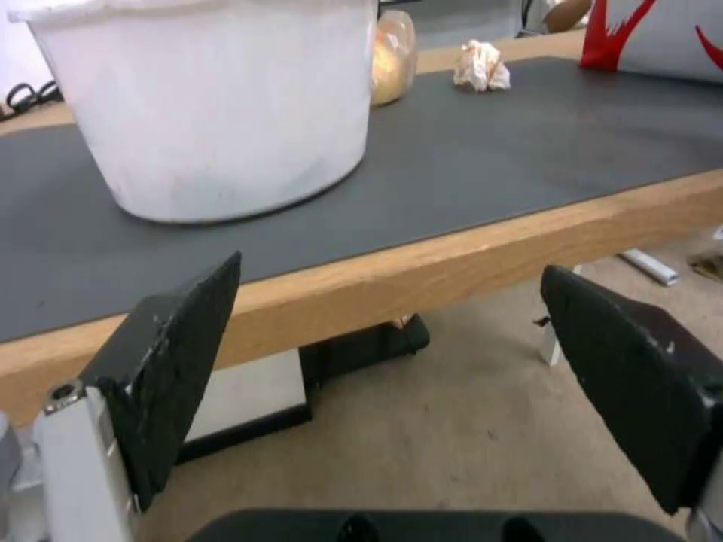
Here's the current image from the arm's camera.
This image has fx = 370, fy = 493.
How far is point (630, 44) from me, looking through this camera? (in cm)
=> 43.3
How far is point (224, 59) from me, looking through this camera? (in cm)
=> 16.8
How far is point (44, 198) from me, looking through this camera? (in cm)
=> 26.2
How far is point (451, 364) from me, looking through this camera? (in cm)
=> 122.8
